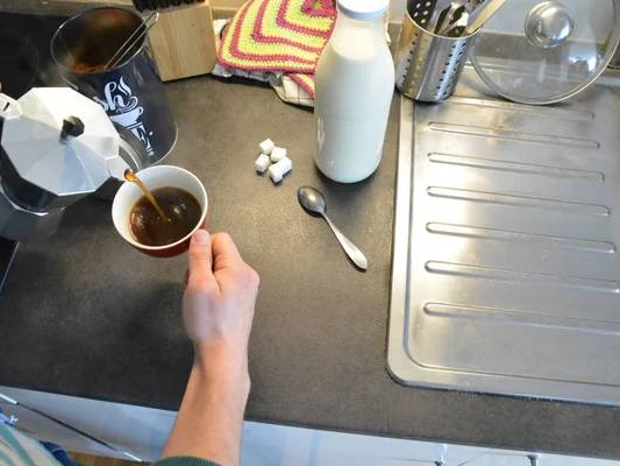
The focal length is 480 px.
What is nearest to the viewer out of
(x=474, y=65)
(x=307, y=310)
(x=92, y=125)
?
(x=92, y=125)

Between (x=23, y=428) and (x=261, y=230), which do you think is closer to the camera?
(x=261, y=230)

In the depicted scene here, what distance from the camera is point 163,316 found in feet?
2.06

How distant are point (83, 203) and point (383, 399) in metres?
0.50

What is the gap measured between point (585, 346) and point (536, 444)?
0.15 m

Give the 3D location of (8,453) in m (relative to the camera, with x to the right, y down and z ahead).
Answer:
(-0.31, 0.23, 0.50)

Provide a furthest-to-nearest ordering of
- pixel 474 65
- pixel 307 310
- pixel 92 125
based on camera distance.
1. pixel 474 65
2. pixel 307 310
3. pixel 92 125

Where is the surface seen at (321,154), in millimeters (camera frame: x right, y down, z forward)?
(17, -113, 688)

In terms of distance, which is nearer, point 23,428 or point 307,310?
point 307,310

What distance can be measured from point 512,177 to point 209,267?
491 millimetres

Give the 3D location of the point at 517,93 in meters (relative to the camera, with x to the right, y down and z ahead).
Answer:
(0.35, -0.23, 0.80)

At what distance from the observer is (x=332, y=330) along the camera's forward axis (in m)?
0.62

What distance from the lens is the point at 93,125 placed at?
1.75 ft

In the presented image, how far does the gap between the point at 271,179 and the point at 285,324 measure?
0.74ft

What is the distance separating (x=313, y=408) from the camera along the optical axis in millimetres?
576

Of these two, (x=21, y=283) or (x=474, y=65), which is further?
(x=474, y=65)

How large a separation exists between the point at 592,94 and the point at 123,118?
29.7 inches

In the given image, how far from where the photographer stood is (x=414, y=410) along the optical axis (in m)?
0.58

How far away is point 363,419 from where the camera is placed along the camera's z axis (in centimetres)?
57

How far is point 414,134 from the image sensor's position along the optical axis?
2.51 ft

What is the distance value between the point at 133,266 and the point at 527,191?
594mm

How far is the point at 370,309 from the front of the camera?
634 mm

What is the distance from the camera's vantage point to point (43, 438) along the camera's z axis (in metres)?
1.01
